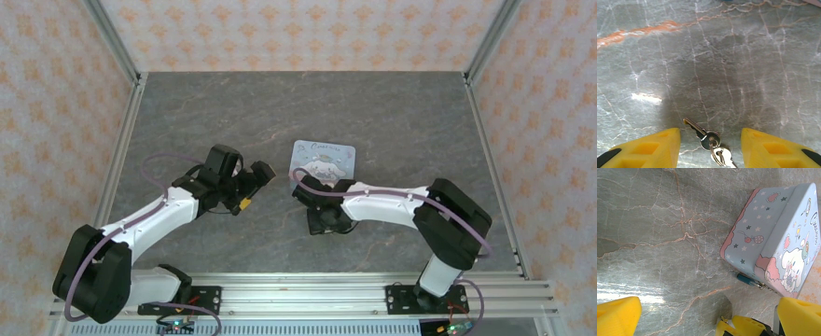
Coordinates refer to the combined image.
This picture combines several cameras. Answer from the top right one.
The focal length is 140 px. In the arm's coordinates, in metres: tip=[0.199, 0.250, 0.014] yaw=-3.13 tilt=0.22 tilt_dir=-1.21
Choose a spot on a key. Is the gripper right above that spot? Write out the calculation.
Key: pixel (698, 129)
Where the gripper would land: (711, 133)
Gap right in the image ≈ -0.009 m
Gap up in the image ≈ 0.003 m
Image right, in the arm's axes = (cos(yaw), sin(yaw)) = (cos(-3.13), sin(-3.13)) = (-1.000, -0.012)
Image up, in the arm's axes = (-sin(yaw), cos(yaw)) = (0.012, -1.000)
Move = gap right × image right + gap up × image up = -0.009 × (-1.000, -0.012) + 0.003 × (0.012, -1.000) = (0.009, -0.003) m
Target = tip + move = (0.199, 0.250) + (0.009, -0.003) = (0.208, 0.247) m
Length of the move = √(0.009² + (-0.003)²) = 0.009 m
Lined up (within 0.02 m)? 0.009 < 0.02, so yes
